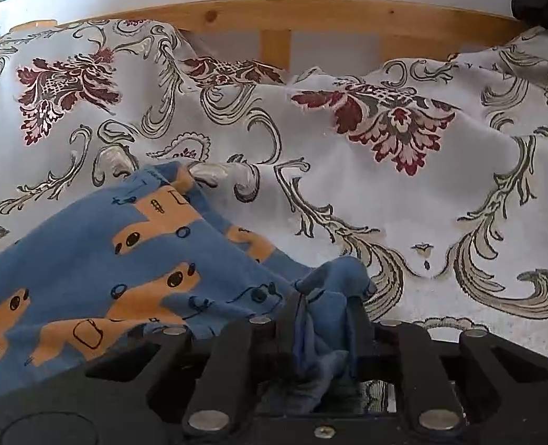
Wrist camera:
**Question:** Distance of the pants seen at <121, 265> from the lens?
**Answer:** Depth: 180 mm.

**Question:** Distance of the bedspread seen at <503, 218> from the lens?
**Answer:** Depth: 222 mm.

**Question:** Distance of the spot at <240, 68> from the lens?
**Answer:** Depth: 518 mm.

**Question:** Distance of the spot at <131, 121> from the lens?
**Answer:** Depth: 396 mm.

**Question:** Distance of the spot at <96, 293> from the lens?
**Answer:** Depth: 169 mm.

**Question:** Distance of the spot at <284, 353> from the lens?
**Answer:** Depth: 89 mm.

